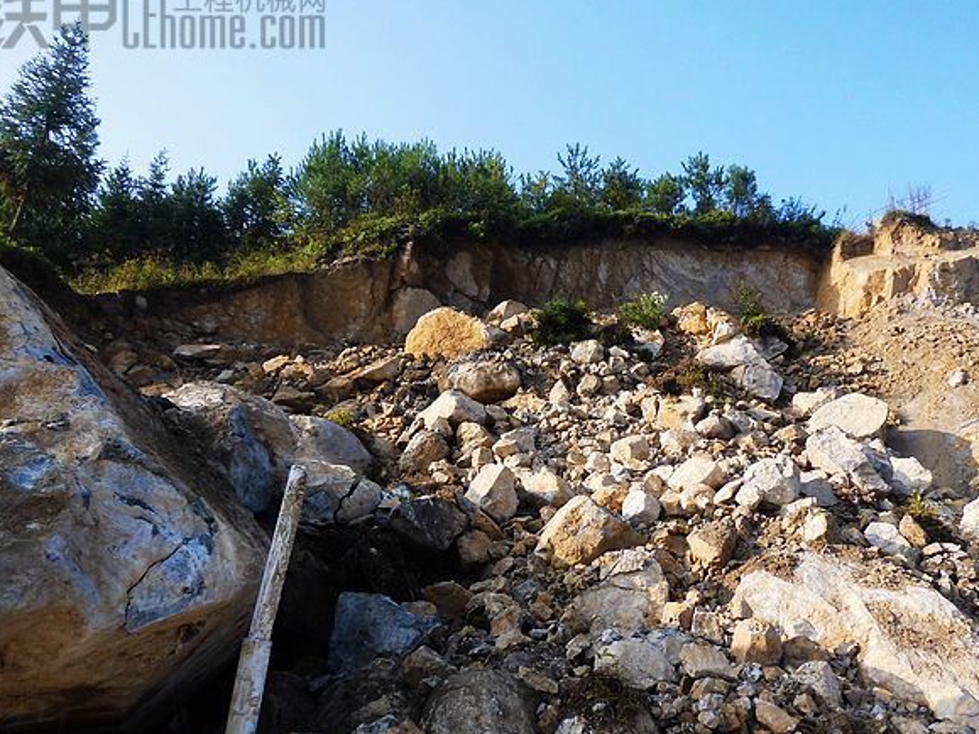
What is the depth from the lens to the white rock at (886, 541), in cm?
550.0
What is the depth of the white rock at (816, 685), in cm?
410.5
